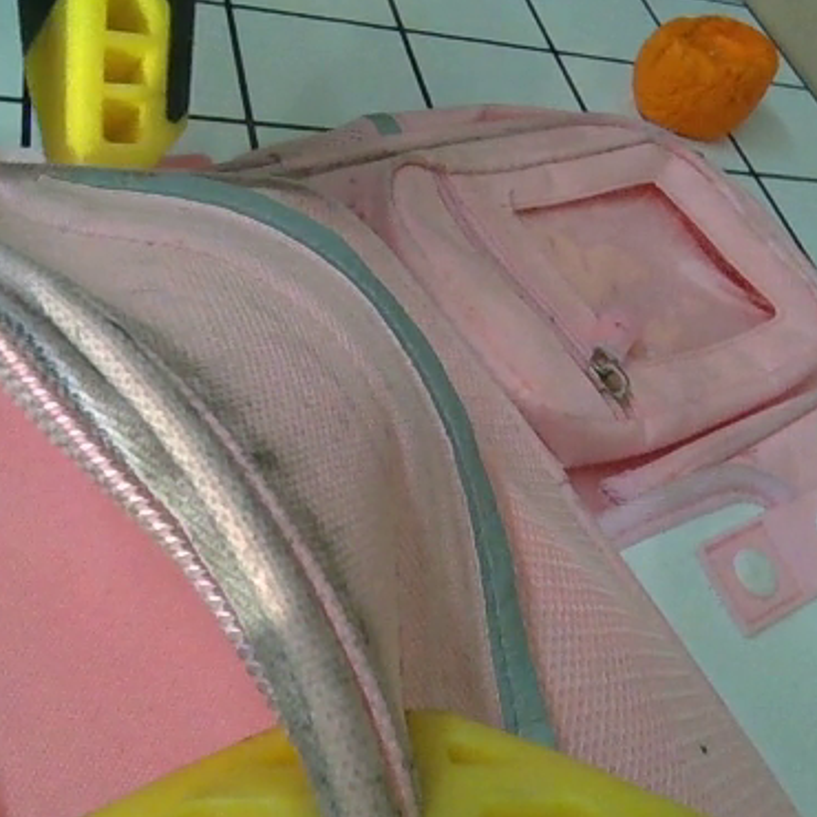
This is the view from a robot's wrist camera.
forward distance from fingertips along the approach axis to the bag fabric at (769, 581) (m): 0.13
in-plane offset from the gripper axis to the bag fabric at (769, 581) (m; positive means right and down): [0.11, 0.07]
